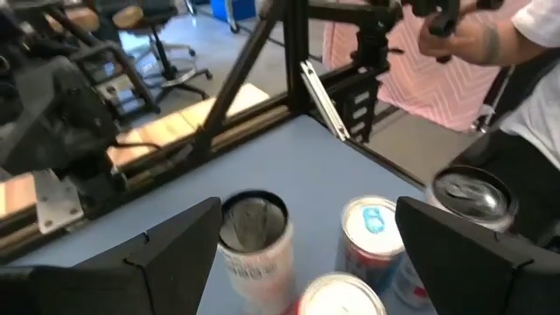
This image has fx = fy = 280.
Is the can at x=337, y=294 higher or lower than the gripper's aim point in the wrist camera, and by what distance? A rough figure will do.
Answer: Around 4 in down, I think.
Looking at the gripper, is the can at x=337, y=294 off to its left or its right?
Answer: Right.
What's the along-axis gap between the gripper tips and the can at x=337, y=294? A rough figure will do.
Answer: Close to 2 in.
